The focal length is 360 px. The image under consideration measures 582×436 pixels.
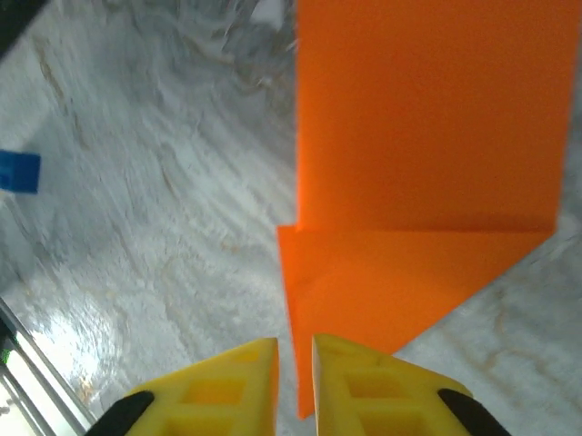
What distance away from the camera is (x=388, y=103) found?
0.489ft

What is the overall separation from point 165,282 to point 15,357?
0.20 meters

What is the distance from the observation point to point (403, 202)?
14.6 cm

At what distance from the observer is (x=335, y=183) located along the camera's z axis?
0.16 meters

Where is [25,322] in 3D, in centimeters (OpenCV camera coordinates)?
(-22.3, 8.7, 29.4)

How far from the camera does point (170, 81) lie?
21.7 centimetres

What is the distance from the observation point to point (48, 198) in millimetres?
279

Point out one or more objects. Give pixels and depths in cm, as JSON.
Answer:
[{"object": "orange paper", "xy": [427, 136], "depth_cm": 14.3}]

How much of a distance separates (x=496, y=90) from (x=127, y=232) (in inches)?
8.66

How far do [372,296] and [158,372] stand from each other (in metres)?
0.15

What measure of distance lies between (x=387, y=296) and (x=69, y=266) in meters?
0.24

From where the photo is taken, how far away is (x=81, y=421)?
25.9 cm

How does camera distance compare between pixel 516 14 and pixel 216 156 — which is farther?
pixel 216 156

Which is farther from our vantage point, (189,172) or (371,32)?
(189,172)

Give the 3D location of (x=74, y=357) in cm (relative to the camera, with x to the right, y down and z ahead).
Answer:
(-16.3, 10.4, 26.3)

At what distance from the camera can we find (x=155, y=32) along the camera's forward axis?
0.735 ft

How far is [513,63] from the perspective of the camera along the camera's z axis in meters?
0.13

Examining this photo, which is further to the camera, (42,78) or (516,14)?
(42,78)
